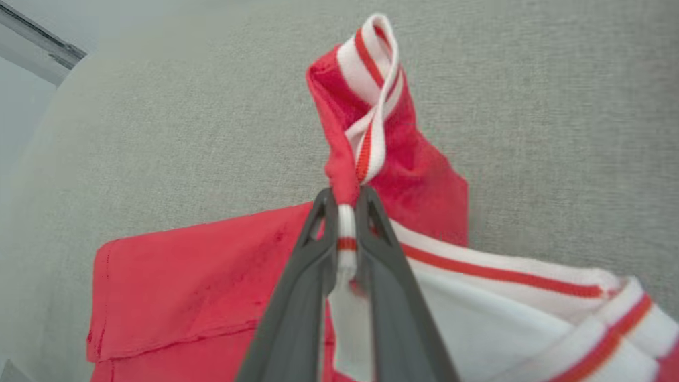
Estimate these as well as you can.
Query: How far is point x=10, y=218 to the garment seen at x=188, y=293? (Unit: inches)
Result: Somewhere around 17.5 inches.
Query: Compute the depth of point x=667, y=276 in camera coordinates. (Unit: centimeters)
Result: Maybe 15.4 centimeters.
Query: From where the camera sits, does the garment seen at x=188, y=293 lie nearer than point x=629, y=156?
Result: No
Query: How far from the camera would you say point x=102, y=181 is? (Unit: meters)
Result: That's 0.373 meters.
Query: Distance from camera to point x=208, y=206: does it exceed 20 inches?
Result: No
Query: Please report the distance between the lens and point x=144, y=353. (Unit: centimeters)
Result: Approximately 24.9 centimeters.
